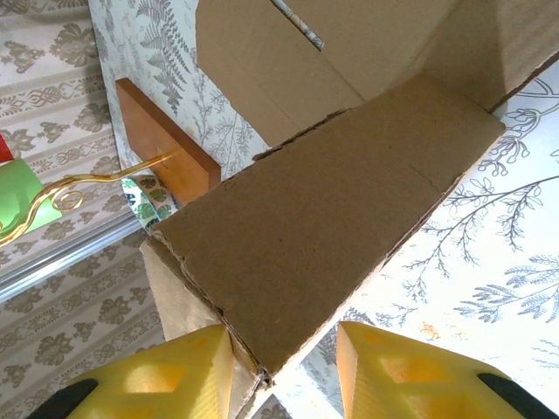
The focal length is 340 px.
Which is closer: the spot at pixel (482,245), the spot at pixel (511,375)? the spot at pixel (482,245)
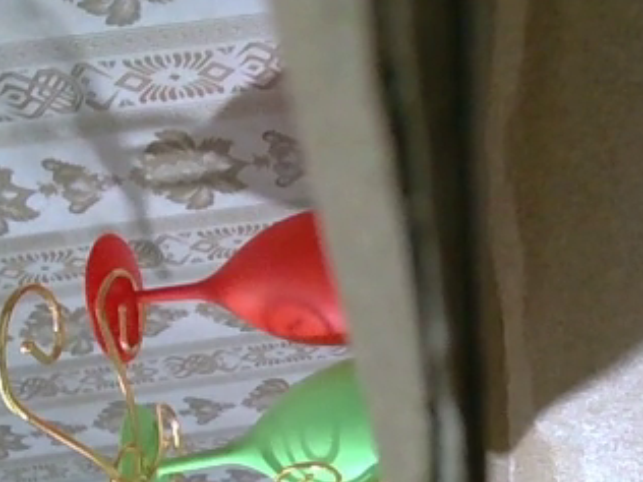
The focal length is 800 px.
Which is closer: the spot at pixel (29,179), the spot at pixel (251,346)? the spot at pixel (29,179)
